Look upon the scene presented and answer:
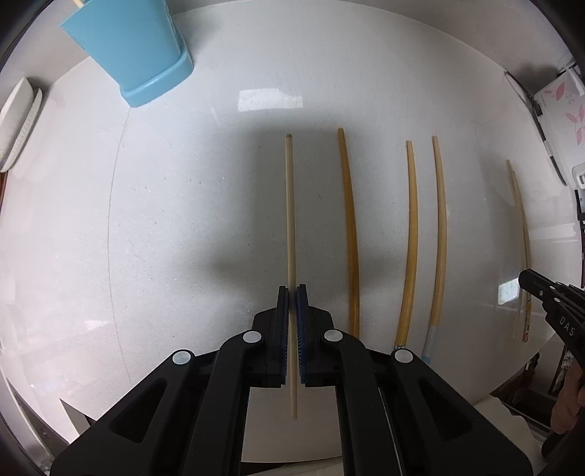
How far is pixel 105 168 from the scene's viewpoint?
0.538ft

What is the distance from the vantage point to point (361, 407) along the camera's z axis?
0.048 m

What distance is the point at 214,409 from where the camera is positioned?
0.155 feet

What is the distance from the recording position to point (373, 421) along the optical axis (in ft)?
0.141

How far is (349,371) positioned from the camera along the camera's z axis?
0.208ft

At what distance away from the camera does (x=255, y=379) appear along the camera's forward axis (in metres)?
0.070

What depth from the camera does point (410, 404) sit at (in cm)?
4.7
